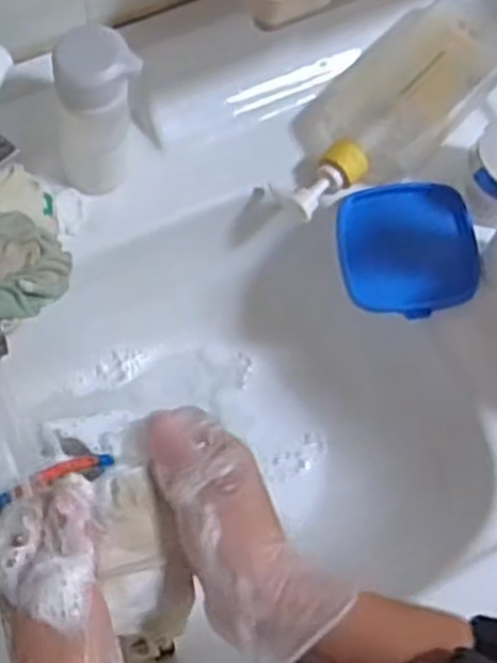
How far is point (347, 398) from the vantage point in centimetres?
65.9

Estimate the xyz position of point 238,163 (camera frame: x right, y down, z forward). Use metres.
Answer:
(-0.008, -0.124, 0.629)

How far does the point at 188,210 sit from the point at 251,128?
82 mm

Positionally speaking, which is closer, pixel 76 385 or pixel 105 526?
pixel 105 526

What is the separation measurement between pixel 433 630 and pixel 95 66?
1.138 ft

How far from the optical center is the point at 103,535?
1.366 feet

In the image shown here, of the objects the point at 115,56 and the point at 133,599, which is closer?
the point at 133,599

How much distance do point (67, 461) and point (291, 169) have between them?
0.277 m

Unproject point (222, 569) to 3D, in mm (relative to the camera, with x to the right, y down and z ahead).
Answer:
(-12, 110, 394)

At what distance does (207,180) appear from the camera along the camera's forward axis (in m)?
0.623

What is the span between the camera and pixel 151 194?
2.019 ft

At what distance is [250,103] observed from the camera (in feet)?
2.127

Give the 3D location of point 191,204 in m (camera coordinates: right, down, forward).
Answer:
(-0.043, -0.093, 0.623)

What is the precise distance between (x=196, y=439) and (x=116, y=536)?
0.205 ft

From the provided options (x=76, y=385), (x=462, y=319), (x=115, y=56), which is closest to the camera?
(x=115, y=56)

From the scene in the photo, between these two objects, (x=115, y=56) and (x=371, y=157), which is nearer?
(x=115, y=56)

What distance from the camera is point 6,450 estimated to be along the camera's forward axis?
0.649 m

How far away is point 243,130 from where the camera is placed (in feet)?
2.112

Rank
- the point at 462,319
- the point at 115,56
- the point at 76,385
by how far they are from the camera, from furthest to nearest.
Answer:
the point at 76,385 → the point at 462,319 → the point at 115,56

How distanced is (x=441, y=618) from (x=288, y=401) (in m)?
0.303

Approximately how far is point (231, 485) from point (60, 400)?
0.945 ft

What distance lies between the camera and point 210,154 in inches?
24.68

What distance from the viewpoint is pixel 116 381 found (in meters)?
0.678
